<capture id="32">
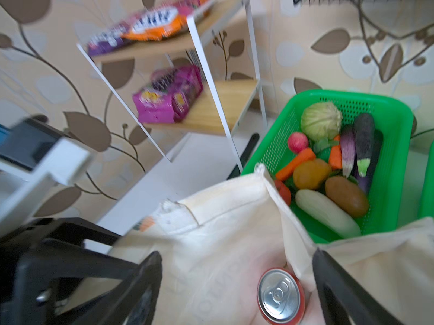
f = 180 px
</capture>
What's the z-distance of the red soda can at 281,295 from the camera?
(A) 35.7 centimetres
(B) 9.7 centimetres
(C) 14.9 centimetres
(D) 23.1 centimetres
(D) 23.1 centimetres

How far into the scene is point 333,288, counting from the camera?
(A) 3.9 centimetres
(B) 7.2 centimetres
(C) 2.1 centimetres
(B) 7.2 centimetres

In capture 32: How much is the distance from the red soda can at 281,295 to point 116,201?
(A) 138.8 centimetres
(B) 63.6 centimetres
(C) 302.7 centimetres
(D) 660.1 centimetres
(B) 63.6 centimetres

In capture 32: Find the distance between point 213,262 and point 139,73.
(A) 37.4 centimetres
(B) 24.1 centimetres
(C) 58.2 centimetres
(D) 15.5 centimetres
(C) 58.2 centimetres

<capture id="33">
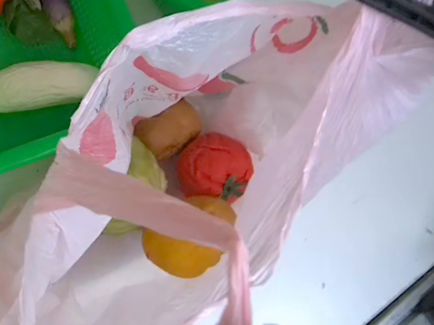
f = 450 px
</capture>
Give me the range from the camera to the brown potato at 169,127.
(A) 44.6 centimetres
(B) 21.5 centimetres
(A) 44.6 centimetres

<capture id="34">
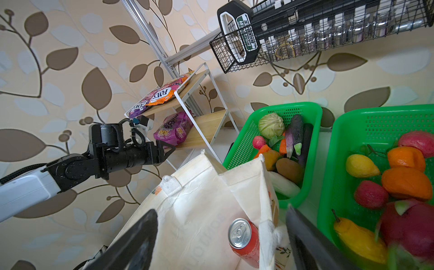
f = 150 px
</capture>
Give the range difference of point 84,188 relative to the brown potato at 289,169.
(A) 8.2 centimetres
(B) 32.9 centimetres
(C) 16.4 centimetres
(C) 16.4 centimetres

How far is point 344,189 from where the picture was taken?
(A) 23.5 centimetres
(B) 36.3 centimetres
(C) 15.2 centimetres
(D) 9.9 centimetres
(B) 36.3 centimetres

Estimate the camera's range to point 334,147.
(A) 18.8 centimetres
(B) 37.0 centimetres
(B) 37.0 centimetres

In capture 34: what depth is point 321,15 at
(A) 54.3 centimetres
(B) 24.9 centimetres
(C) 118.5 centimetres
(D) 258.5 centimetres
(B) 24.9 centimetres

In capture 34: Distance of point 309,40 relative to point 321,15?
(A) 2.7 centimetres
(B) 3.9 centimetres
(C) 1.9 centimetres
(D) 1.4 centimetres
(B) 3.9 centimetres

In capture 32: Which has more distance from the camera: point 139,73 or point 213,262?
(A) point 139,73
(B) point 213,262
(A) point 139,73

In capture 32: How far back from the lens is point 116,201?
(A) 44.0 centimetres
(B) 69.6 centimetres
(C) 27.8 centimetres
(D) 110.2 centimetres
(B) 69.6 centimetres

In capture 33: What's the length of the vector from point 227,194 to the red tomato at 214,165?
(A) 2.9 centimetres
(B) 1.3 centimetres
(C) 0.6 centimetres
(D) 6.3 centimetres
(A) 2.9 centimetres

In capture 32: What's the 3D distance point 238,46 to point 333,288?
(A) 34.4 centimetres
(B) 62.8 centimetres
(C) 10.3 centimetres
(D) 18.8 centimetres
(B) 62.8 centimetres

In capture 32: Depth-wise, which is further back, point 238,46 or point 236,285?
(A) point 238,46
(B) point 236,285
(A) point 238,46

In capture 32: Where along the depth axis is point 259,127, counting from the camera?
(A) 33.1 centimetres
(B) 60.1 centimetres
(B) 60.1 centimetres

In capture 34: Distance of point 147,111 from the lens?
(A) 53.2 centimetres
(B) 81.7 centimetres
(A) 53.2 centimetres

